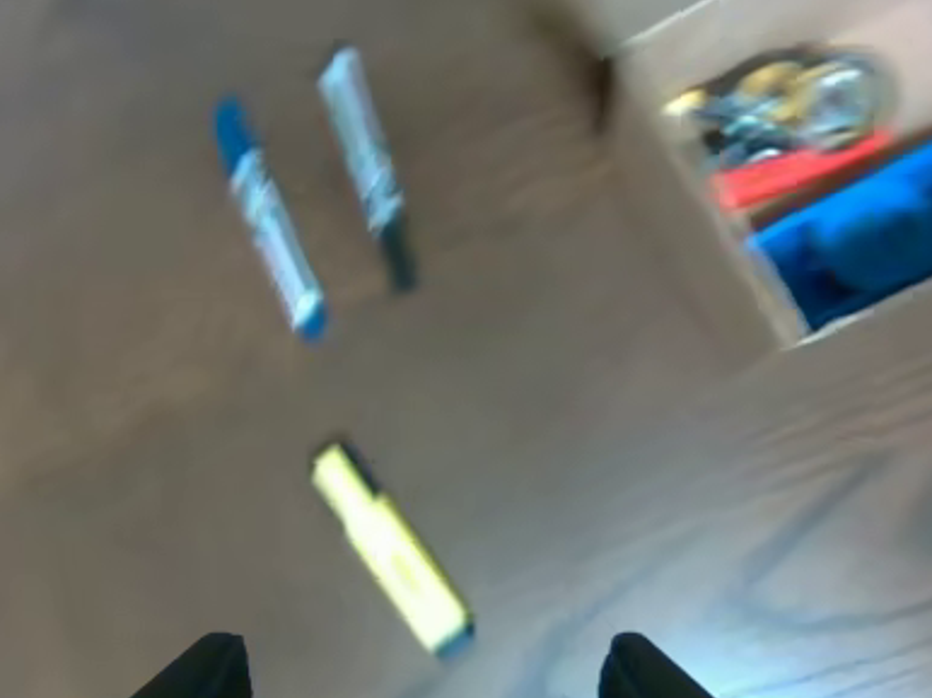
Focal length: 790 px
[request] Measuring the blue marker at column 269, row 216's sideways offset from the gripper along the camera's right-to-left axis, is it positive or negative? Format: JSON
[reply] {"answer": "positive"}
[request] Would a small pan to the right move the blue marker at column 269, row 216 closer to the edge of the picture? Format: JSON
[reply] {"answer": "yes"}
